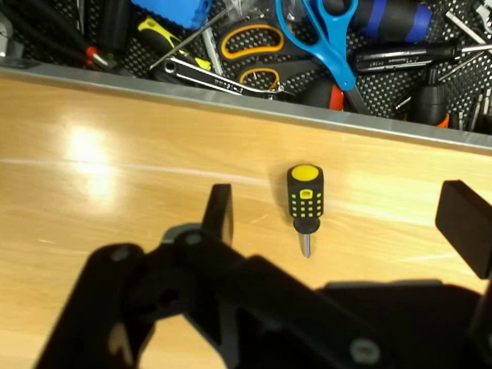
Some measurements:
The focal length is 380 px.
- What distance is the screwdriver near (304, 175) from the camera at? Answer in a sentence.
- From where the picture was taken, the screwdriver near (304, 175) is about 33 centimetres away.
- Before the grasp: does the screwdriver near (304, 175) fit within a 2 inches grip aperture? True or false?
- True.
